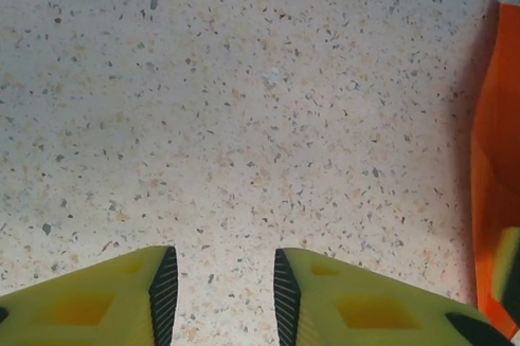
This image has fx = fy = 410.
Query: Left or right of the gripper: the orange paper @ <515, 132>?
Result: right
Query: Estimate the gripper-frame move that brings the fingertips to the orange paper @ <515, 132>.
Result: 16.1 cm to the right, 3.9 cm down and 13.5 cm forward
